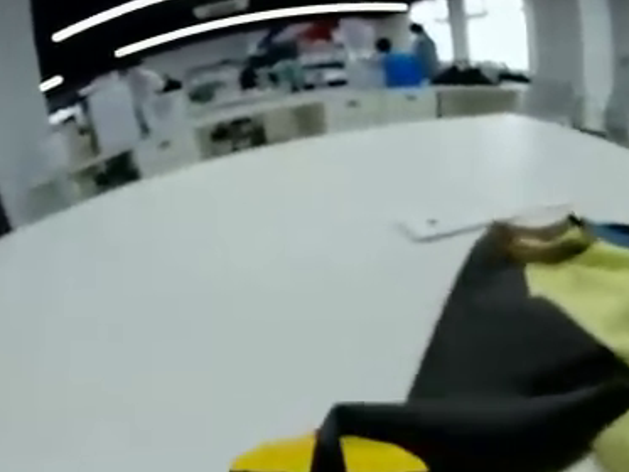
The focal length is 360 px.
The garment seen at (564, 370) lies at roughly 14.6 centimetres from the camera.
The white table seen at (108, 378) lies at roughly 22.1 centimetres from the camera.
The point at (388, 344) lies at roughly 21.7 centimetres from the camera.
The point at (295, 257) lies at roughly 33.9 centimetres from the camera.
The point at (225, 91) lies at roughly 550.1 centimetres from the camera.
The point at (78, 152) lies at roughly 185.3 centimetres from the camera.
